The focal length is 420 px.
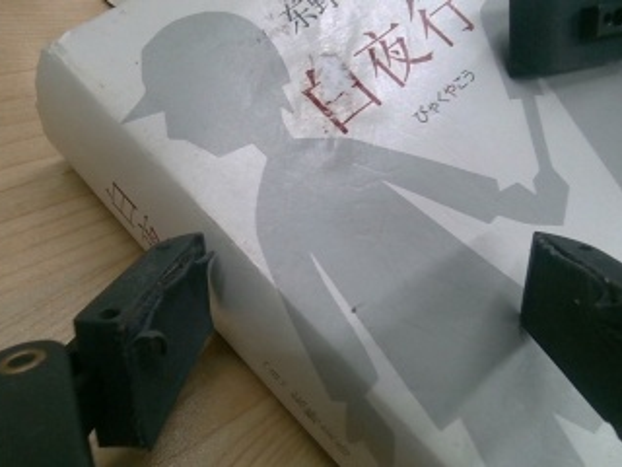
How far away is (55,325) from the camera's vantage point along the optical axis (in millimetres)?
105

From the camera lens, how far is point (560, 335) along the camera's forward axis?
77mm

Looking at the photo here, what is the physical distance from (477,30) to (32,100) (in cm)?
14.9

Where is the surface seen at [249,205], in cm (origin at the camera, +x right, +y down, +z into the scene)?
(-1.3, -0.6, 8.9)

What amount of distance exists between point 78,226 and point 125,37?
56 mm

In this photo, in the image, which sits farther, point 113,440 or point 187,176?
point 187,176

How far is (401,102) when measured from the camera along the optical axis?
0.351ft

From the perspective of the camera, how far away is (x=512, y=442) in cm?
7.9

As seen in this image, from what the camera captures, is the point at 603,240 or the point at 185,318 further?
the point at 603,240

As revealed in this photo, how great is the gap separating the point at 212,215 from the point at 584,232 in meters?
0.091

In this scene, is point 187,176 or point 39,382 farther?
point 187,176

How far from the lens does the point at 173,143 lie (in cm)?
9.1

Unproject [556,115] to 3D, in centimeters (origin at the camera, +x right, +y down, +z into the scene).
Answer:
(7.4, -3.5, 12.4)

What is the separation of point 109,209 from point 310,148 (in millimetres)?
73

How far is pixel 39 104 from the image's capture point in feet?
0.384

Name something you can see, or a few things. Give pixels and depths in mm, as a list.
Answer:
- book (346, 242): 89 mm

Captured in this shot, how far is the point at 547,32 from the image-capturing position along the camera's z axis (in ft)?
0.397

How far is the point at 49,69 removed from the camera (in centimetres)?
9.9
